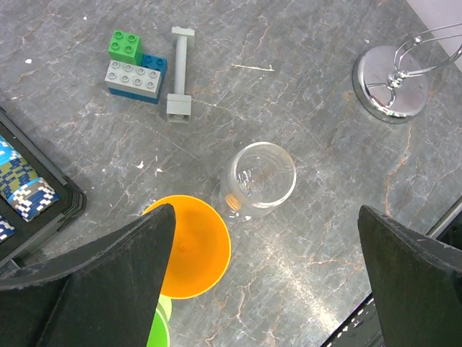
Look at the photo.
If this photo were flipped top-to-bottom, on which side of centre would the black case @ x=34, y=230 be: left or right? left
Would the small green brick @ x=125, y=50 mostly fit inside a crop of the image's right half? no
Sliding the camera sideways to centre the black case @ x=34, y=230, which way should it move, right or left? left
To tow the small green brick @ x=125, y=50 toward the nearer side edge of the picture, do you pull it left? yes
